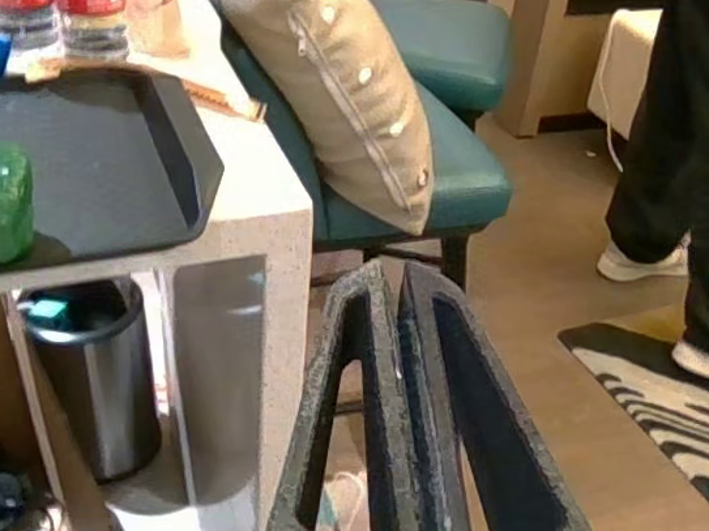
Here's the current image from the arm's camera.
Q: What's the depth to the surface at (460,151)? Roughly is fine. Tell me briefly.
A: I'd estimate 1.3 metres.
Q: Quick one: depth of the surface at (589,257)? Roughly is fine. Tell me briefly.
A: The surface at (589,257) sits about 2.2 metres away.
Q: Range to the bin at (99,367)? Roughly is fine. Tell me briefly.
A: 1.3 metres, roughly.
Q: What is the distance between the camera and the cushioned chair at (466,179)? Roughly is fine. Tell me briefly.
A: Estimated at 1.2 metres.
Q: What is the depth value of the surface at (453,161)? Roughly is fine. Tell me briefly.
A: It's about 1.2 metres away.
